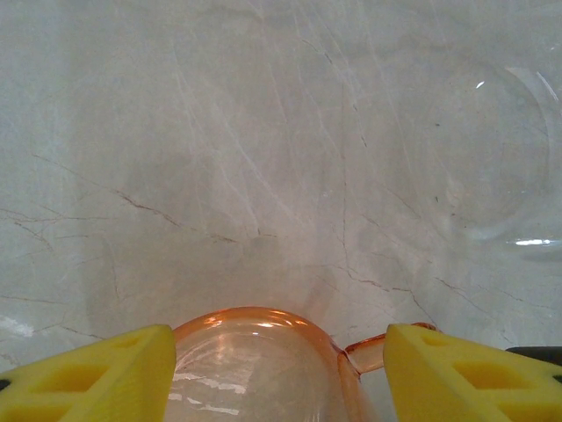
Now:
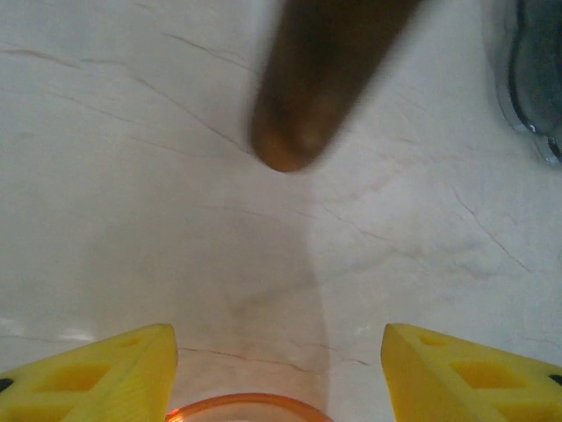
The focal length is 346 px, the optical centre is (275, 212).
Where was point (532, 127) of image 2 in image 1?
out of view
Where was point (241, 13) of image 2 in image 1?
[472, 269]
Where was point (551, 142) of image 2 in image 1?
out of view
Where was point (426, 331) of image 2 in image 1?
on the gripper
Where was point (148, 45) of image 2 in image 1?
[425, 283]
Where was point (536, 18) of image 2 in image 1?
out of view
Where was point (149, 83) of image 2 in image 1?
[419, 304]
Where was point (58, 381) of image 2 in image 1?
on the gripper
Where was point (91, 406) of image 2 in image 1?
on the gripper
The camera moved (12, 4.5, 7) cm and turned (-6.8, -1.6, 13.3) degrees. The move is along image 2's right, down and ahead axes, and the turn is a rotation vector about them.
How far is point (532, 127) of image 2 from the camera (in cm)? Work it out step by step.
Match in image 1: out of view, so can't triangulate
Depth ≈ 13.4 cm
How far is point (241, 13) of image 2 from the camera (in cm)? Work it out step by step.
Match in image 1: (472, 269)
Lens distortion: small
With the camera's turn undone = (472, 269) rotated by (6.8, 1.6, -13.3) degrees = (487, 180)
Shift in x = 487 − 241 = 246 px
Pixels from centre = 487 − 275 = 212 px
Depth = (focal length × move right − pixels from centre × move ahead) ÷ shift = (346 × 12 − 212 × 7) ÷ 246 = (4152 − 1484) ÷ 246 = 2668 ÷ 246 = 10.8 cm
